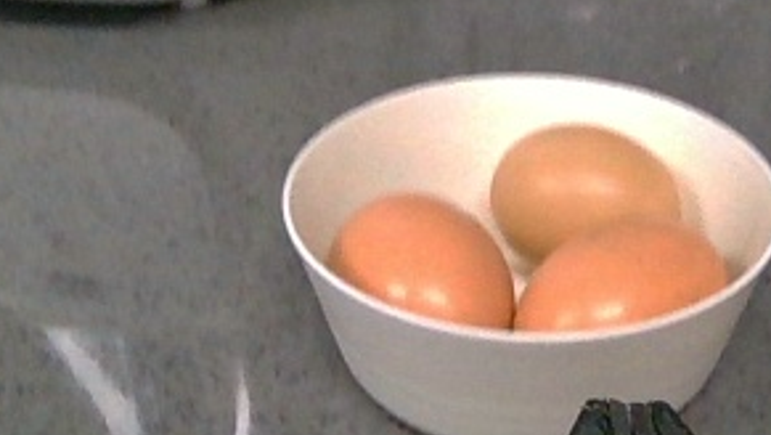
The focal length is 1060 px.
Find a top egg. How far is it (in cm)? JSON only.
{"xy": [576, 179], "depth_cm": 27.2}
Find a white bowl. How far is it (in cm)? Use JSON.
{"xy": [488, 391], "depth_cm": 21.8}
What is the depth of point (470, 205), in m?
0.30
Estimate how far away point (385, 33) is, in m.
0.46
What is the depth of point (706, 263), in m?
0.24
